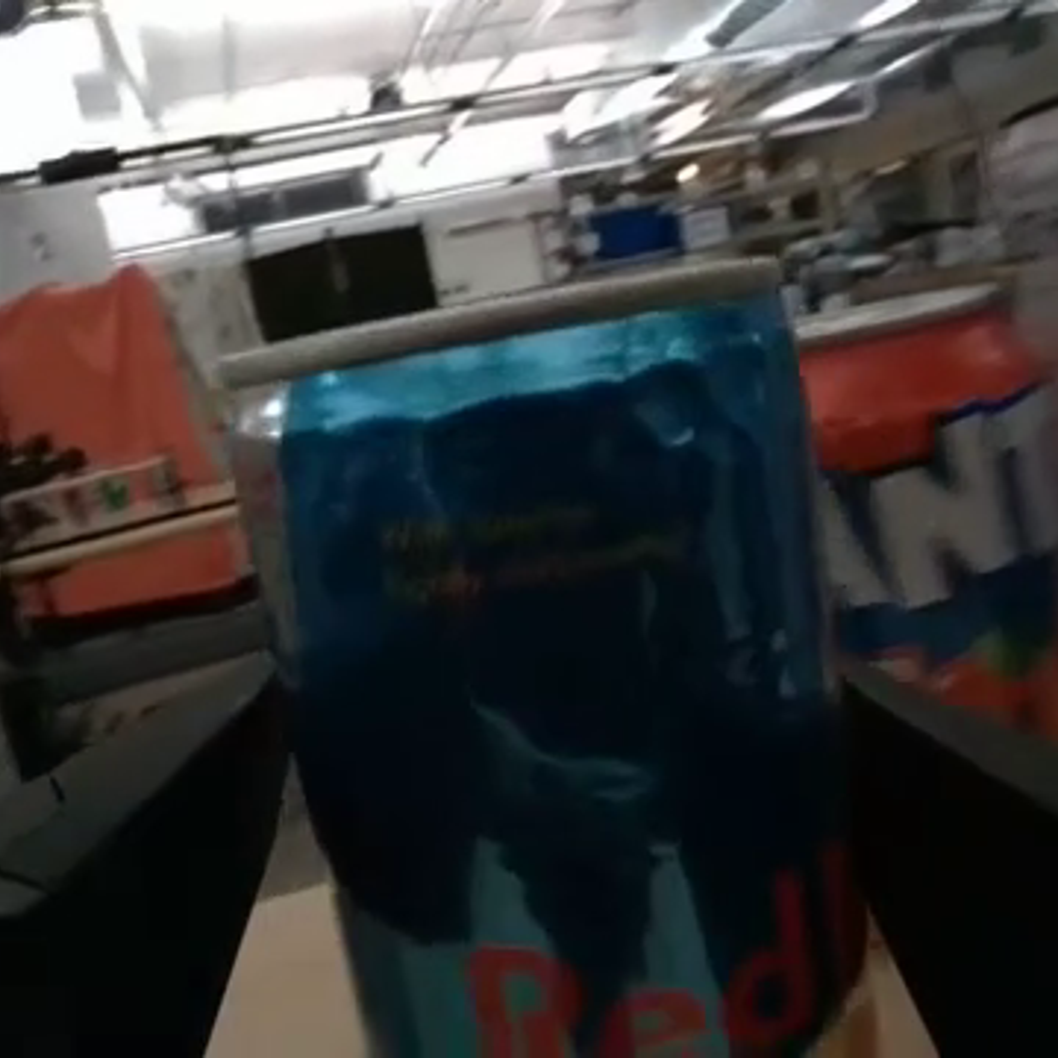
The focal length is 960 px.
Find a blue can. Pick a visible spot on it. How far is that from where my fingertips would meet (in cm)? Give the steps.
Where the fingertips would meet: pixel (565, 703), depth ≈ 11.0 cm
Blue can: pixel (524, 495), depth ≈ 7.3 cm
Ahead = object depth - fingertip depth = 7.3 - 11.0 = -3.7 cm
Right of the fingertips ≈ -0.6 cm
Down from the fingertips ≈ -2.2 cm
Straight-line distance = √(ahead² + right² + down²) = √((-3.7)² + (-0.6)² + (-2.2)²) = 4.3 cm
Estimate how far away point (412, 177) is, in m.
4.961
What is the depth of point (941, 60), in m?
4.721
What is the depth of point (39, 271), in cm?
420.3
